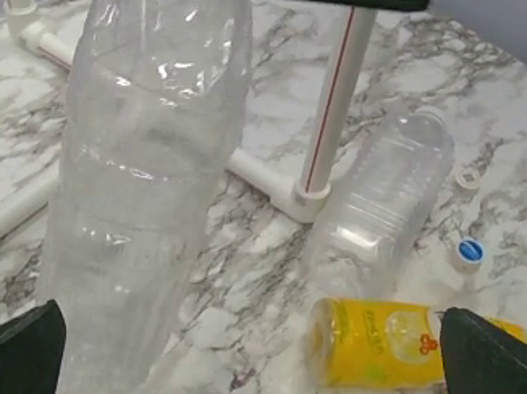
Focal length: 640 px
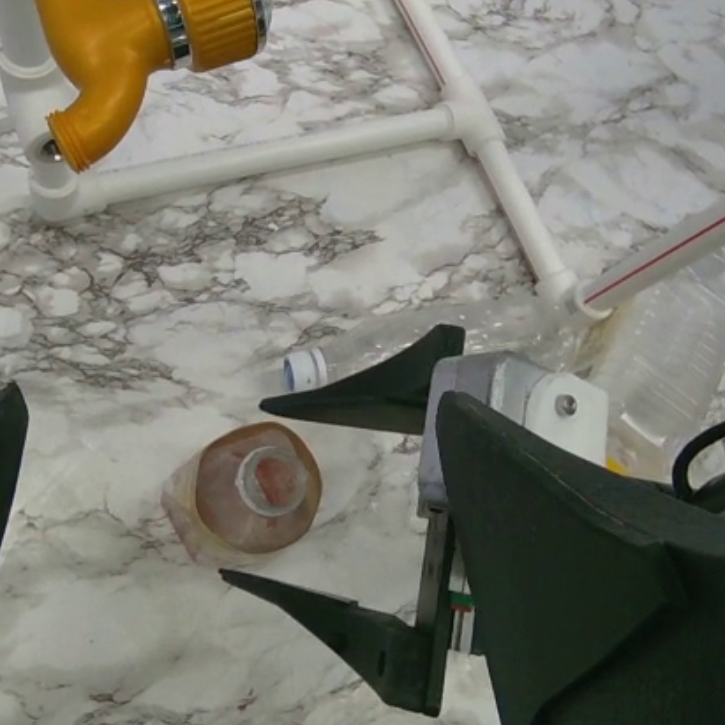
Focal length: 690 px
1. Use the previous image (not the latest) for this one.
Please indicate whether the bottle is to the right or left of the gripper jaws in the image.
left
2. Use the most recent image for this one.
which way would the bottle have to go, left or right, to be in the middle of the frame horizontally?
right
